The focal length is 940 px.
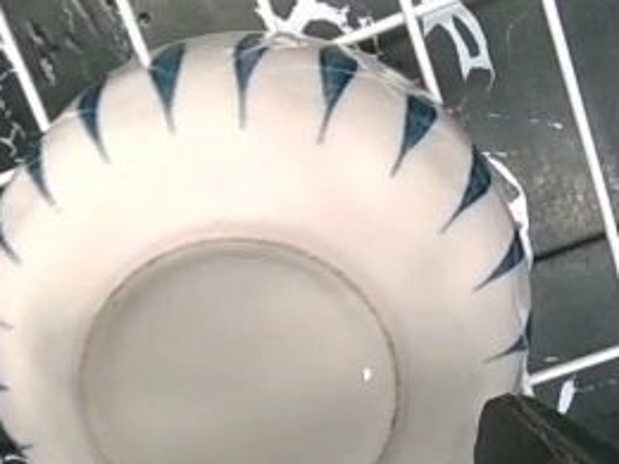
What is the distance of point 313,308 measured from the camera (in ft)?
0.48

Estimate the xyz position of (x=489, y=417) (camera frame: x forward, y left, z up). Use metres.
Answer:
(0.144, -0.028, -0.029)

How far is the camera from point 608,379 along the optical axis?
256 millimetres

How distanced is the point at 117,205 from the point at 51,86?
9.8 centimetres

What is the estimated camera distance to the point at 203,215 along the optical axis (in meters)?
0.15

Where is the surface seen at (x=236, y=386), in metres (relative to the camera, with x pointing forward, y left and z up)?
(0.150, 0.012, -0.025)

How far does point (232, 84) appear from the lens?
157 mm

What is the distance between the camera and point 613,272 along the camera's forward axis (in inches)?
9.80

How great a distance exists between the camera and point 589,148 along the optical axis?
23.9 centimetres

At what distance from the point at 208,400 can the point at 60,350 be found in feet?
0.09

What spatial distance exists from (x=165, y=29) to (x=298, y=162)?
0.10 m

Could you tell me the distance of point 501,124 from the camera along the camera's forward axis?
0.24 metres

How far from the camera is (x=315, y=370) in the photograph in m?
0.15

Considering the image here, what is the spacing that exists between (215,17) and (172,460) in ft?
0.40

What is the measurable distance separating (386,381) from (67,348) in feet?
0.18

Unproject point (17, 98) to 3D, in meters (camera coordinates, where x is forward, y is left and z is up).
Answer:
(0.240, 0.075, 0.034)

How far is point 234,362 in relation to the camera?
149 millimetres

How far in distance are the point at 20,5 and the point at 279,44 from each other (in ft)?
0.32
